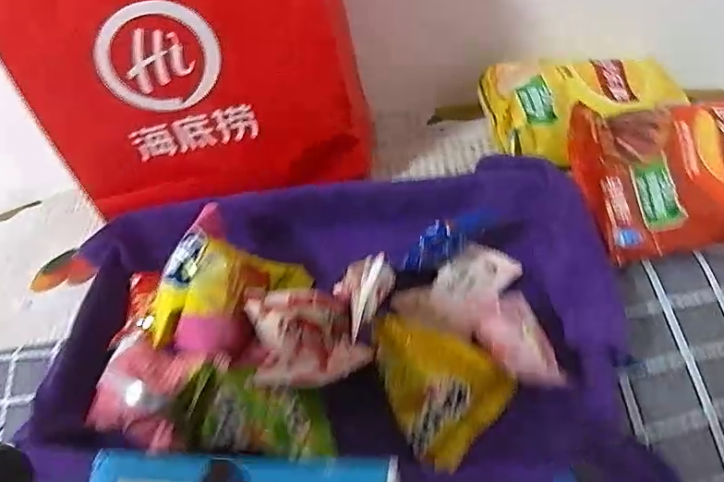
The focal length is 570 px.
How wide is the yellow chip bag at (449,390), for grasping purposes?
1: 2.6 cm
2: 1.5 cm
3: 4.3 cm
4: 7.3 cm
4
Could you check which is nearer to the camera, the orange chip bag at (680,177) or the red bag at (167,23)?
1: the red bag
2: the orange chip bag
1
